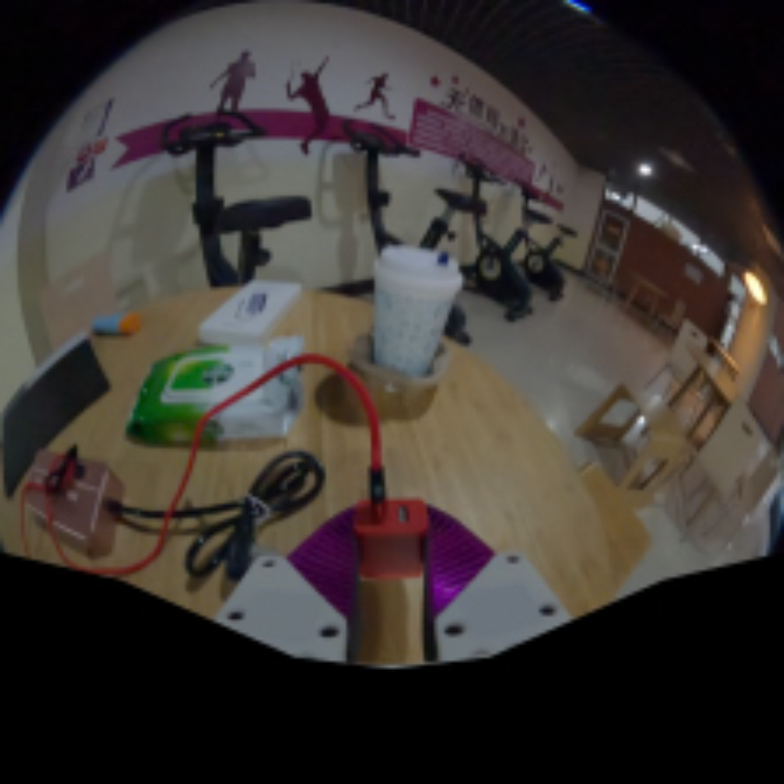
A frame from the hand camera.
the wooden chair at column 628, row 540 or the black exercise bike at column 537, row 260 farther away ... The black exercise bike.
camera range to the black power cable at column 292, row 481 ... 227 millimetres.
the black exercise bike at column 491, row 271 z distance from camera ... 2786 millimetres.
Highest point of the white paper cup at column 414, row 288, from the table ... 154 millimetres.
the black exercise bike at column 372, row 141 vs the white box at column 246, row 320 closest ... The white box.
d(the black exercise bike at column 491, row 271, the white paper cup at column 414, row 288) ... 2924 millimetres.
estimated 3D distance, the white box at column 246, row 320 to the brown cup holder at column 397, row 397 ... 245 millimetres.
